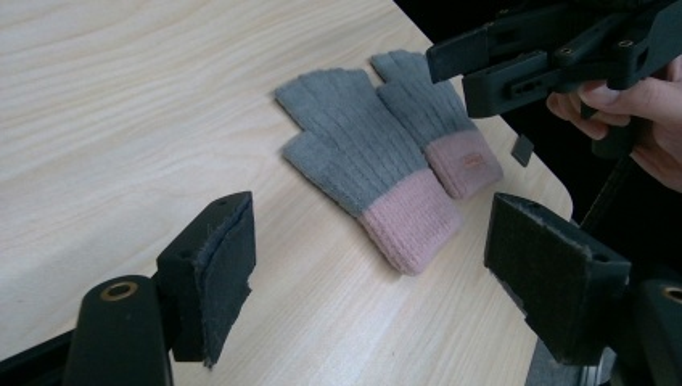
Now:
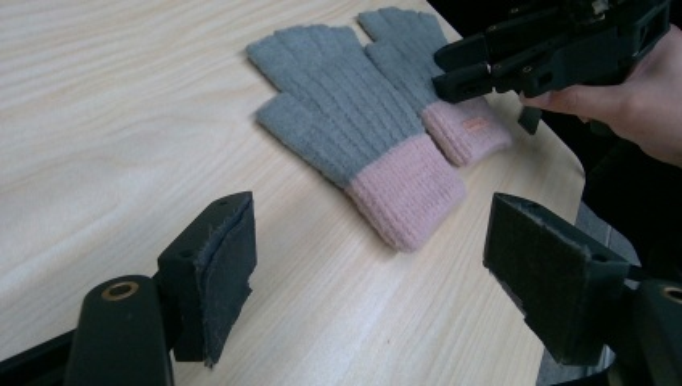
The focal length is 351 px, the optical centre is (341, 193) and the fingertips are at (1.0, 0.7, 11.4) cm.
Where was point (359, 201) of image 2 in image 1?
[370, 230]
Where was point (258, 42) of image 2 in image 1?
[284, 85]
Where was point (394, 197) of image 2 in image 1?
[401, 226]
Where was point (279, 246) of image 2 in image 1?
[301, 268]
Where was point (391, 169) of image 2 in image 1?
[398, 201]
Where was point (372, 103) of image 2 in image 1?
[382, 141]
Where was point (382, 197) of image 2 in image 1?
[390, 226]
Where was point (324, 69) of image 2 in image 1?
[340, 110]
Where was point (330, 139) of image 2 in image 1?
[346, 173]
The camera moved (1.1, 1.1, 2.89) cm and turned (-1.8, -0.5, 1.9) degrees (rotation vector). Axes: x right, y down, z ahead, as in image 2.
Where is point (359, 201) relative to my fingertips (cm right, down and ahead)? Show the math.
In image 1: (370, 230)
Lens distortion: small
Corrected for the turn = (370, 230) rotated by (1.8, 0.5, -1.9) degrees = (374, 218)
Shift in y = 218 - 201 = 17 px
Pixels from centre = 218 - 193 = 25 px
Depth = (focal length * move down - pixels from centre * move ahead) / shift = (351 * 1.1 - 25 * 2.89) / 17 = (386.1 - 72.25) / 17 = 313.85 / 17 = 18.5 cm
Right of the camera = (x - centre x) * depth / focal length = (359 - 341) * 18.5 / 351 = 0.9 cm
Down from the camera = (y - centre y) * depth / focal length = (201 - 193) * 18.5 / 351 = 0.4 cm
Offset = (right, down, depth) - fingertips = (0.9, 0.4, 18.5) - (1.0, 0.7, 11.4) = (-0.1, -0.3, 7.1) cm
Between the fingers? no
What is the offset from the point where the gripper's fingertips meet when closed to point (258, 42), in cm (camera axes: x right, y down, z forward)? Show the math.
In image 1: (284, 85)
Lens distortion: small
Corrected for the turn = (284, 85) rotated by (1.8, 0.5, -1.9) degrees = (283, 75)
Shift in y = 75 - 42 = 33 px
Pixels from centre = 75 - 193 = -118 px
Depth = (focal length * move down - pixels from centre * move ahead) / shift = (351 * 1.1 - (-118) * 2.89) / 33 = (386.1 - (-341.02)) / 33 = 727.12 / 33 = 22.0 cm
Right of the camera = (x - centre x) * depth / focal length = (258 - 341) * 22.0 / 351 = -5.2 cm
Down from the camera = (y - centre y) * depth / focal length = (42 - 193) * 22.0 / 351 = -9.5 cm
Offset = (right, down, depth) - fingertips = (-5.2, -9.5, 22.0) - (1.0, 0.7, 11.4) = (-6.2, -10.2, 10.6) cm
Between the fingers? no
